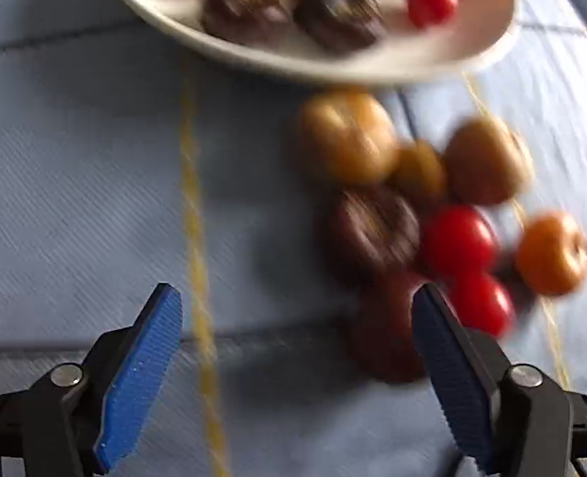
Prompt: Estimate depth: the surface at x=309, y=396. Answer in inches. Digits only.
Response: 6.1

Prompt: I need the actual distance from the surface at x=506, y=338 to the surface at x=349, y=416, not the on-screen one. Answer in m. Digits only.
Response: 0.079

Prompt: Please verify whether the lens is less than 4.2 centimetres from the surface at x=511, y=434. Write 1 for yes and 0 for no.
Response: 0

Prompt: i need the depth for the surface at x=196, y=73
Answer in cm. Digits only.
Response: 19.2

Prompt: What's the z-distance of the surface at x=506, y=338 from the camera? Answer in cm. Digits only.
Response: 17.1

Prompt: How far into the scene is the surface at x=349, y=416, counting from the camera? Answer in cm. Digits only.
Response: 15.3

